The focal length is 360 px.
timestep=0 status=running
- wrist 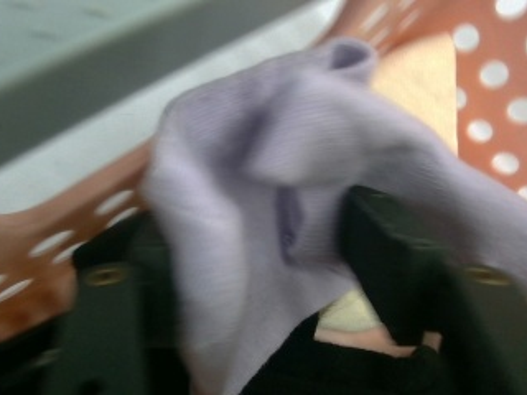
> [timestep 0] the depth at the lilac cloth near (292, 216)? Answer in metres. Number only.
0.090
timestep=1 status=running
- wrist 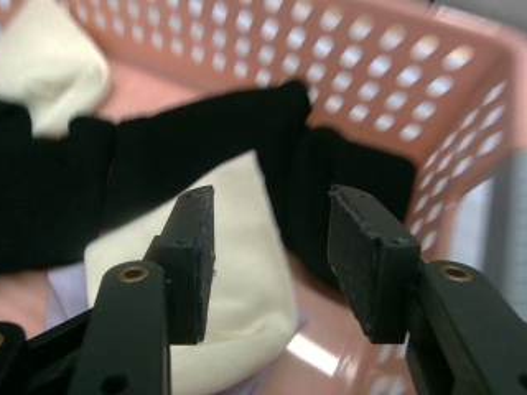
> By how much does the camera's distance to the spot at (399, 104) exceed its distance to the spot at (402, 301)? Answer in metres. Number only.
0.112
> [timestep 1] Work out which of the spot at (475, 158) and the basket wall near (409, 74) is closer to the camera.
spot at (475, 158)
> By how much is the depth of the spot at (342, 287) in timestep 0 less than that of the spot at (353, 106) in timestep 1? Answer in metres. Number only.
0.102
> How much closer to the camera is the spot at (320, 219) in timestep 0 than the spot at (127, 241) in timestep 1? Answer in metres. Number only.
0.053
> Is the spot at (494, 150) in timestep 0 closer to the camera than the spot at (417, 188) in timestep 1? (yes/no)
yes
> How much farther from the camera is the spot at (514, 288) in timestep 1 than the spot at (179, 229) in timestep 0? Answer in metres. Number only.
0.022
